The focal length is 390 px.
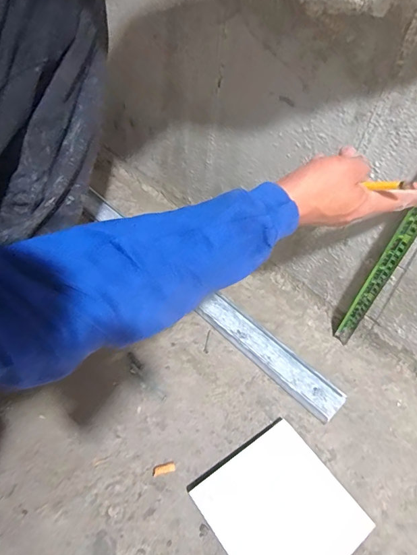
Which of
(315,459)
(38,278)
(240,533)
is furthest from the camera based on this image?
(315,459)

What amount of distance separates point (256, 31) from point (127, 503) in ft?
1.932

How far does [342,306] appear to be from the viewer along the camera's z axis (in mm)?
599

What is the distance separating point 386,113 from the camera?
424mm

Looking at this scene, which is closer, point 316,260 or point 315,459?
point 315,459

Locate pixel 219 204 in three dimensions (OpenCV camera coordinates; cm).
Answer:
(1.0, -6.0, 32.6)

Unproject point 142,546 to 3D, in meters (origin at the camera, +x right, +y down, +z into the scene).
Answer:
(-0.071, 0.290, 0.415)

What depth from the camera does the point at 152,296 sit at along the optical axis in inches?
11.16

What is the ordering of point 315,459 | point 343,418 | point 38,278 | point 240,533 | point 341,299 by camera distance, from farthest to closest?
point 341,299, point 343,418, point 315,459, point 240,533, point 38,278

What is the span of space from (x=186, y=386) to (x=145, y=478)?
0.127 metres

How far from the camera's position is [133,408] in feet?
1.708

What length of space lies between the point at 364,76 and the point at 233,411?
1.414 feet

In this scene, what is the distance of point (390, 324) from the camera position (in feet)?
1.807

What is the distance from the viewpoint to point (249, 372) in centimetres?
56.4

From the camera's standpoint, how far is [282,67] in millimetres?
491

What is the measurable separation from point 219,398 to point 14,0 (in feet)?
1.640

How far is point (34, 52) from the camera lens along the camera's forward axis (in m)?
0.406

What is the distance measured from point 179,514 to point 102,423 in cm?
14.8

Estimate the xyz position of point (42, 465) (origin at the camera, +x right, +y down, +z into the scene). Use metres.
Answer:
(-0.196, 0.225, 0.465)

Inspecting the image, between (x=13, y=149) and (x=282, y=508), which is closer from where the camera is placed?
(x=282, y=508)

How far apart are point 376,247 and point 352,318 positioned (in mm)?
119

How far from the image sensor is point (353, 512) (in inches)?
17.06

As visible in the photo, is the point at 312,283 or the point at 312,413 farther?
the point at 312,283
